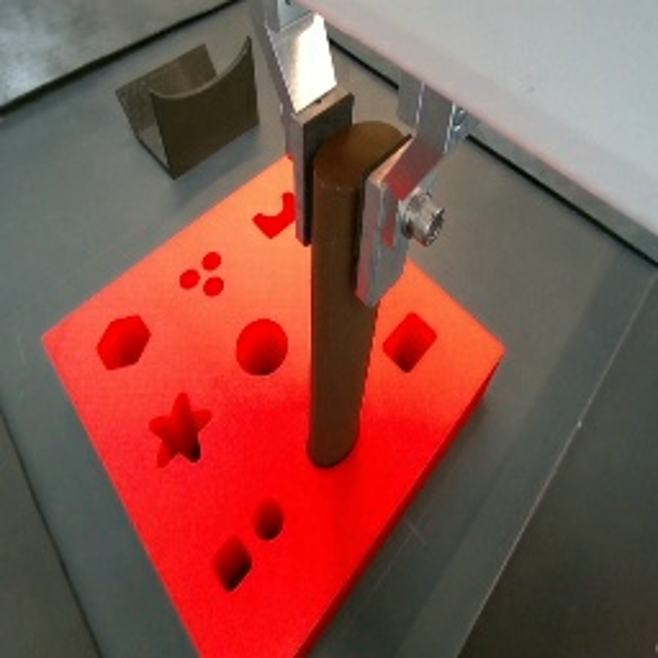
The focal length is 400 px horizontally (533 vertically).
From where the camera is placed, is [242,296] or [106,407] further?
[242,296]

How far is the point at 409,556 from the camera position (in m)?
0.26

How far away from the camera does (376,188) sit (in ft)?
0.37

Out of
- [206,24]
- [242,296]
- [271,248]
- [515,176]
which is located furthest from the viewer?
[206,24]

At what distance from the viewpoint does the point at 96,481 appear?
0.28 meters

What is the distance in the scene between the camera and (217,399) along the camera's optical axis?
25.6cm

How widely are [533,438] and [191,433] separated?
0.814 feet

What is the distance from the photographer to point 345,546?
0.710 feet

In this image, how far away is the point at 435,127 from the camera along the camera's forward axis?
97 millimetres

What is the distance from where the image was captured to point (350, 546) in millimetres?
216

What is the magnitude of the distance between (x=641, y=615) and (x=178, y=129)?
0.44m

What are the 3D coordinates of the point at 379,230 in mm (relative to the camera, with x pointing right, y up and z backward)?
(17, 22, -118)

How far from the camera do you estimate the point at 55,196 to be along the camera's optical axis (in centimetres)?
42.1

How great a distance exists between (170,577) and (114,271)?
243 millimetres

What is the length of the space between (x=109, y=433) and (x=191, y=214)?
21.3 centimetres

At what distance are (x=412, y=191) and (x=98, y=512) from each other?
26.8cm

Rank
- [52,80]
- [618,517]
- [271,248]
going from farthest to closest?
[52,80] > [271,248] > [618,517]

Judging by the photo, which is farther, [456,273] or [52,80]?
[52,80]

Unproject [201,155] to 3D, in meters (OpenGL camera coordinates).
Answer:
(-0.133, 0.147, -0.446)

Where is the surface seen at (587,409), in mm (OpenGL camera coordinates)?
(206, -45, -309)

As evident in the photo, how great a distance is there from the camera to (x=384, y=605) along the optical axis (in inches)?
9.73

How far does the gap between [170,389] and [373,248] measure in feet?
0.60

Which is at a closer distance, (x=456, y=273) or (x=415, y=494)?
(x=415, y=494)
